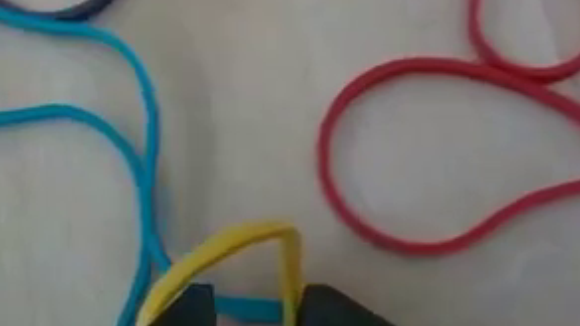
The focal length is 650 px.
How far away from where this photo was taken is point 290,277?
4.38 inches

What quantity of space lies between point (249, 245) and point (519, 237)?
0.149 ft

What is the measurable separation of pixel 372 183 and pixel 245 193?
0.022 metres

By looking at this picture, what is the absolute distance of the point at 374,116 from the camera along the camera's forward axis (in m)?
0.117

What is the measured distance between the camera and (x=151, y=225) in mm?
112

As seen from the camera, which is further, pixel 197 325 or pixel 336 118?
pixel 336 118

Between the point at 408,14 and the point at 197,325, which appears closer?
the point at 197,325

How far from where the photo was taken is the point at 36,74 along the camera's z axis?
11.9 centimetres

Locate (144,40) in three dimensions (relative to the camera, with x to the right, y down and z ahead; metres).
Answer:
(-0.028, -0.023, 0.120)

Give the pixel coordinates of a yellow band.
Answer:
(229,259)

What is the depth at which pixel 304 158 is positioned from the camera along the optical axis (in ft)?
0.380

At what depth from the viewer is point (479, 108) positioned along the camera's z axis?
0.386 feet

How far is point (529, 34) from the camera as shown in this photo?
12.0cm

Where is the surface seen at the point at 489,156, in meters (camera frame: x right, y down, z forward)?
(0.034, -0.001, 0.116)

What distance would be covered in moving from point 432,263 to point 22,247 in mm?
73

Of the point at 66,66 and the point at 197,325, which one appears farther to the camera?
the point at 66,66

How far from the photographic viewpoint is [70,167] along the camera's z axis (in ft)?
0.379
